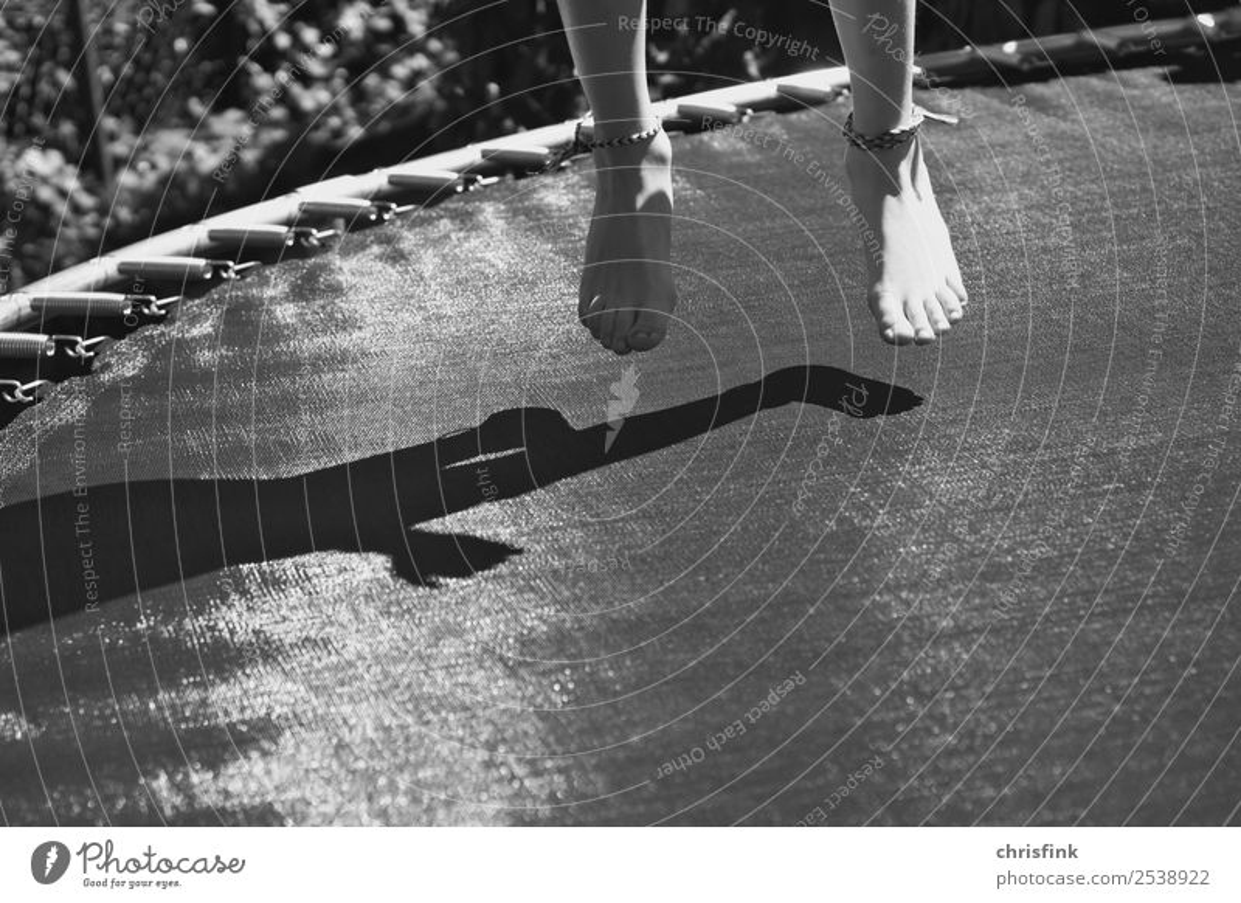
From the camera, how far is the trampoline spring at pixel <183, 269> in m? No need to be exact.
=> ~2.6 metres
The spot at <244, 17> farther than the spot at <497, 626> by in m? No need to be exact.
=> ~1.3 metres
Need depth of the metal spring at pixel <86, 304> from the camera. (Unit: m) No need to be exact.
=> ~2.5 metres
